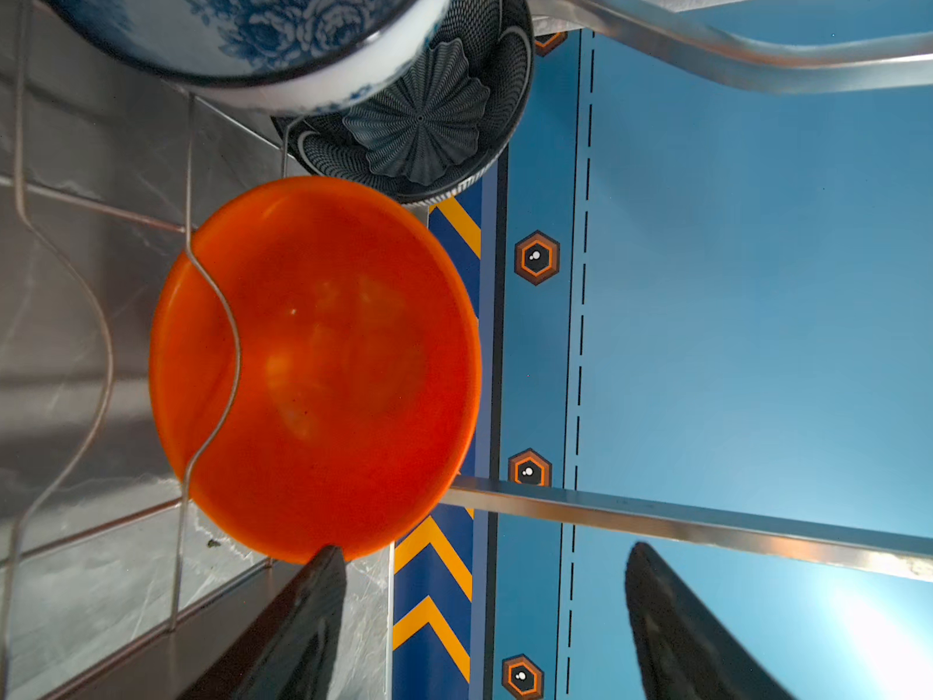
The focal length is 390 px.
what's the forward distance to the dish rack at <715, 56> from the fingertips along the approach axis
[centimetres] 16 cm
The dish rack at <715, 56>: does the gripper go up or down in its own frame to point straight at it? up
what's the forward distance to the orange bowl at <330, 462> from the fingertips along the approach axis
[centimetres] 5 cm
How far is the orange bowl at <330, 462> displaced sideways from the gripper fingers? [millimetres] left by 59 mm
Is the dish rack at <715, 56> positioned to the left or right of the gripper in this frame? right
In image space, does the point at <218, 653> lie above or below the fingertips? below
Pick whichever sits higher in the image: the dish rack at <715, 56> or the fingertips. the dish rack at <715, 56>
